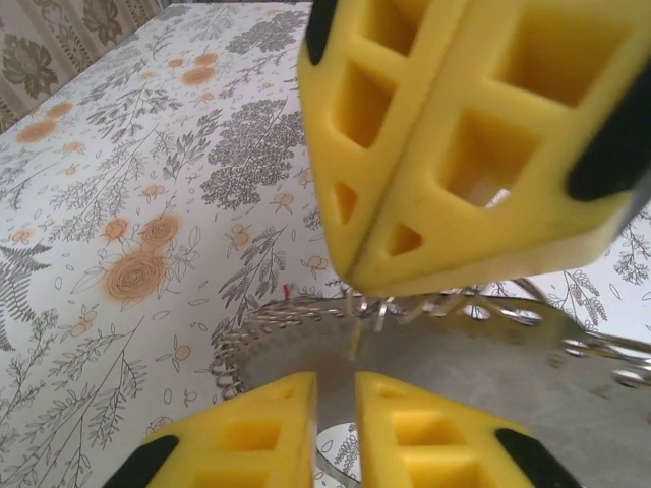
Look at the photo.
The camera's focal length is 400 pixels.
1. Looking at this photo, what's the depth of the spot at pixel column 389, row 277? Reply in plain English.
58 millimetres or so.
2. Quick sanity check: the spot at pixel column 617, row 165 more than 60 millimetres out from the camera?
No.
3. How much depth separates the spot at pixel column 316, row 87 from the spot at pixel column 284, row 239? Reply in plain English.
Depth difference is 222 millimetres.
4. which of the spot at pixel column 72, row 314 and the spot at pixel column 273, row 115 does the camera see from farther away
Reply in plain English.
The spot at pixel column 273, row 115 is farther.
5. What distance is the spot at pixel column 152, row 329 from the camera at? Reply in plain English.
248 millimetres or so.
